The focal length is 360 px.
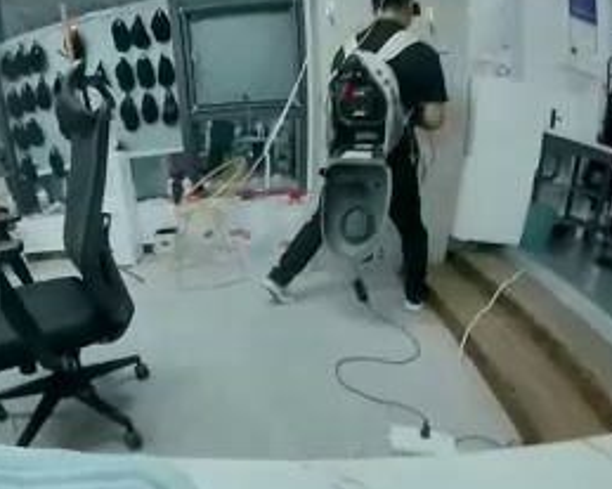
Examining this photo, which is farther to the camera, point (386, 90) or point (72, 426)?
point (386, 90)

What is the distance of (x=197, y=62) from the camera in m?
2.748

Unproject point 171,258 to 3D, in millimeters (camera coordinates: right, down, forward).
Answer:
(-992, 76, 2591)

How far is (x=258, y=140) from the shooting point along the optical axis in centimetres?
292.4

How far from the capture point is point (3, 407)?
92.8cm

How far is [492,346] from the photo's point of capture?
1596 millimetres

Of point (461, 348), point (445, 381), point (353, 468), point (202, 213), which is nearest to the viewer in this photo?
point (353, 468)

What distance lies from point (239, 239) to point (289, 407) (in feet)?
4.922

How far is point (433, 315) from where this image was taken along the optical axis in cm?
201.7

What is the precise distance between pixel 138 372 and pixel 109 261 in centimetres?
55.0

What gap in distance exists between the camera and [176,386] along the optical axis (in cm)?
124.7

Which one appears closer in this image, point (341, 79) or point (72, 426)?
point (72, 426)

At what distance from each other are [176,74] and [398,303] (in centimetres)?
232.2

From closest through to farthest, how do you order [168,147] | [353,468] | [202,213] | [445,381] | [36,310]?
[353,468]
[36,310]
[445,381]
[202,213]
[168,147]

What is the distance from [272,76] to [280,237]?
1.297 m

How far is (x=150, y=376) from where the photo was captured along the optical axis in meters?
1.280

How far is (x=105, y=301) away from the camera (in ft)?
3.072

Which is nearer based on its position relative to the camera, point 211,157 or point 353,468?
point 353,468

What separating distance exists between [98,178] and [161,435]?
0.835m

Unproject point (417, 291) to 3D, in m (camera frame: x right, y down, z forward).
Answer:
(0.615, 0.239, 2.055)

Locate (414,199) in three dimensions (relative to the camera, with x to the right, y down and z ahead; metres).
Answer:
(0.548, -0.234, 1.943)

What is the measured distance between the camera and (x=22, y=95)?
2545 mm

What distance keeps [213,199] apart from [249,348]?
1.245 metres
